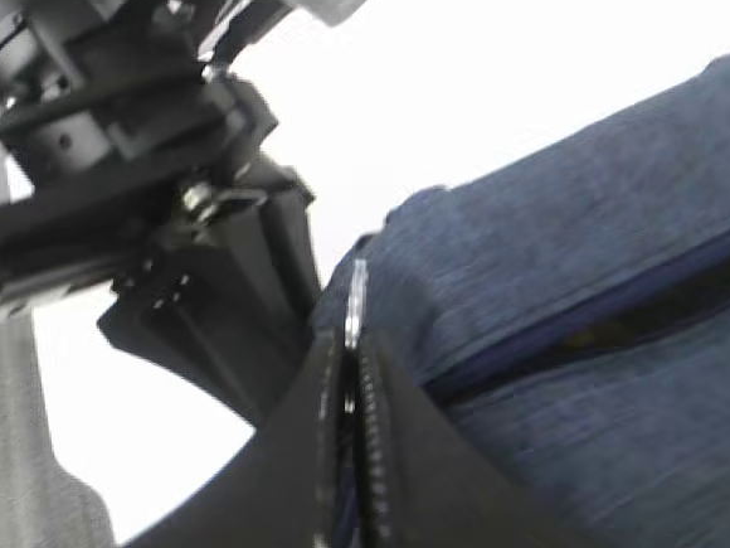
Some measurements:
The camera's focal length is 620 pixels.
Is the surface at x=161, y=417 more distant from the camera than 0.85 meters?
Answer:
no
